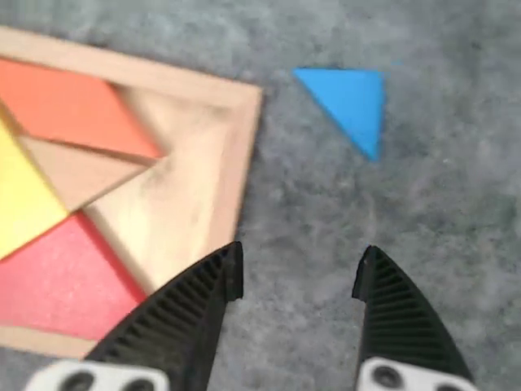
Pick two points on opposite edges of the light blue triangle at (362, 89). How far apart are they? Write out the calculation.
Physical span: about 2.5 cm
Opposite edges: (331, 117), (381, 72)
Span in the image = sqrt((381 - 331)^2 + (117 - 72)^2) = 67 px
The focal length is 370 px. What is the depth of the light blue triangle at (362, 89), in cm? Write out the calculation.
Distance = focal length * physical span / span in the image = 370 * 2.5 / 67 = 13.8 cm
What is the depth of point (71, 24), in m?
0.141
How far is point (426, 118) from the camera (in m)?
0.152
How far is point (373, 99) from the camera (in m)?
0.142
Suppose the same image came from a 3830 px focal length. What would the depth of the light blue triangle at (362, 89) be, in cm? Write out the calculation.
Distance = focal length * physical span / span in the image = 3830 * 2.5 / 67 = 142.9 cm
